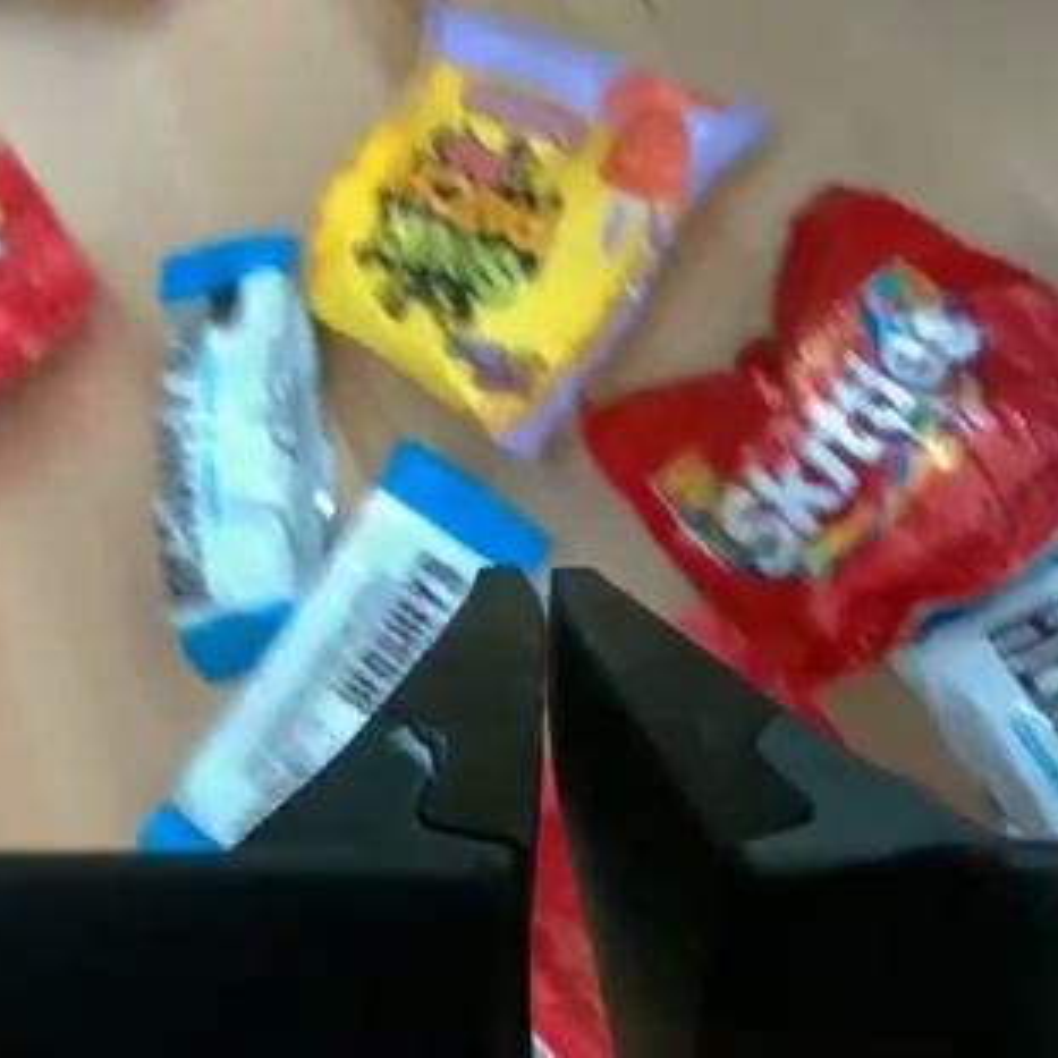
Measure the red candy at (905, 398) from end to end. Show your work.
True size ≈ 7.4 cm
Edge pixels: (703, 590), (1032, 280)
Size in the image = sqrt((1032 - 703)^2 + (590 - 280)^2) = 452 px
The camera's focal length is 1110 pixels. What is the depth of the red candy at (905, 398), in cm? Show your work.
Depth = focal length * true size / size in the image = 1110 * 7.4 / 452 = 18.2 cm
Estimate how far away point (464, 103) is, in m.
0.217
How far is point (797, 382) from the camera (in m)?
0.175
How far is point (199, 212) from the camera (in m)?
0.249
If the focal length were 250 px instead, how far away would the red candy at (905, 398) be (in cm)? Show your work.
Depth = focal length * true size / size in the image = 250 * 7.4 / 452 = 4.1 cm
